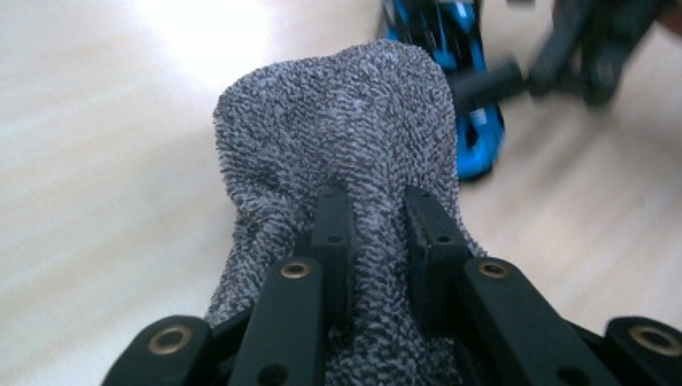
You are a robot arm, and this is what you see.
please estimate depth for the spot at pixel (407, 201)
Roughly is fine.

It's about 83 mm away.

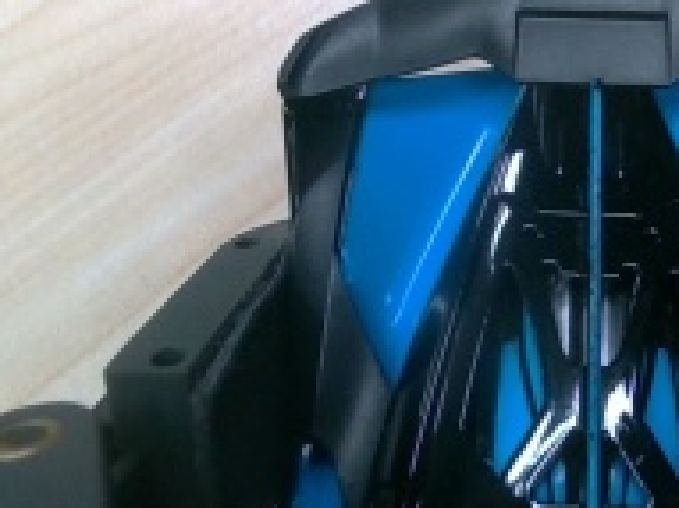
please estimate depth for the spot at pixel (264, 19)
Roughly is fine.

It's about 138 mm away.

